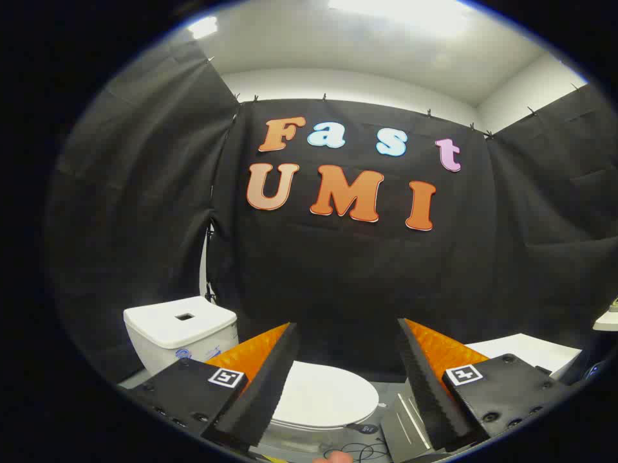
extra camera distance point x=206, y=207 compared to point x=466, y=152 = 0.35 m
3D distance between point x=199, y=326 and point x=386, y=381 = 1.34 m
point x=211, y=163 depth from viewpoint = 1.23 m
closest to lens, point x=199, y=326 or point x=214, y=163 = point x=199, y=326
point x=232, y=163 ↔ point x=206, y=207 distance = 0.38 m
